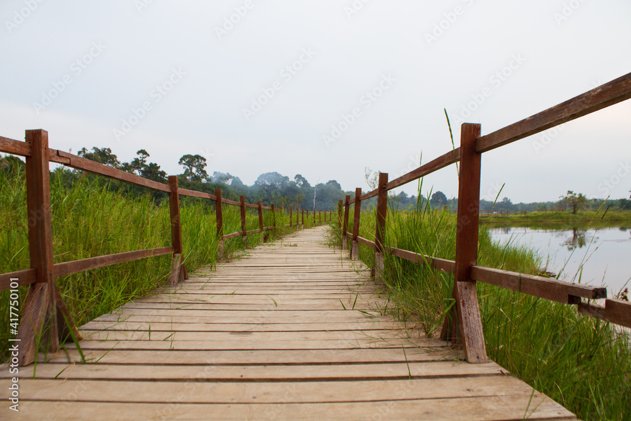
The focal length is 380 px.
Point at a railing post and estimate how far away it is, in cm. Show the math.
Pixel: (467, 254)
Opposite edges: (467, 360), (469, 123)
Size in pixels = sqrt((469 - 467)**2 + (360 - 123)**2) = 237 px
Actual size ~ 100.5 cm
Distance = focal length * actual size / size in pixels = 380 * 100.5 / 237 = 161.1 cm
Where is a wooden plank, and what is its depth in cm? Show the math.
Pixel: (261, 344)
Opposite edges: (67, 347), (443, 344)
Size in pixels = sqrt((443 - 67)**2 + (347 - 344)**2) = 376 px
Actual size ~ 173.5 cm
Distance = focal length * actual size / size in pixels = 380 * 173.5 / 376 = 175.3 cm
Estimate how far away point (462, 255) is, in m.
1.62
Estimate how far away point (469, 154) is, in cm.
161.4
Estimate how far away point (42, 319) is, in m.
1.55
